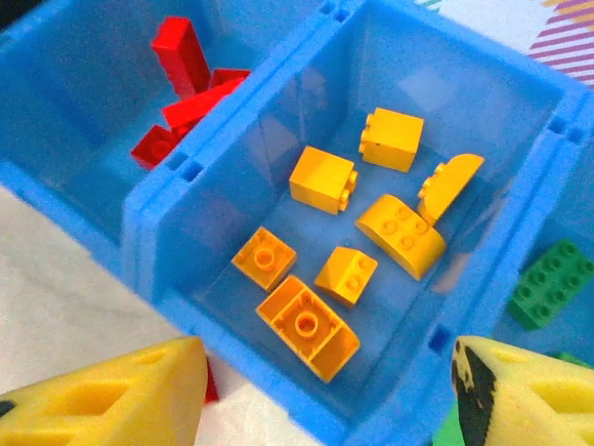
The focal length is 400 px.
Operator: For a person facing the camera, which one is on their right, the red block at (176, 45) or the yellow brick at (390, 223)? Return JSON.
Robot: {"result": "the red block"}
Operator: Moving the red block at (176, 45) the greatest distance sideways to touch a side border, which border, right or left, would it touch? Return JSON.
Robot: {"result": "right"}
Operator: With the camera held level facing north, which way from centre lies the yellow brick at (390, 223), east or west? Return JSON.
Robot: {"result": "east"}
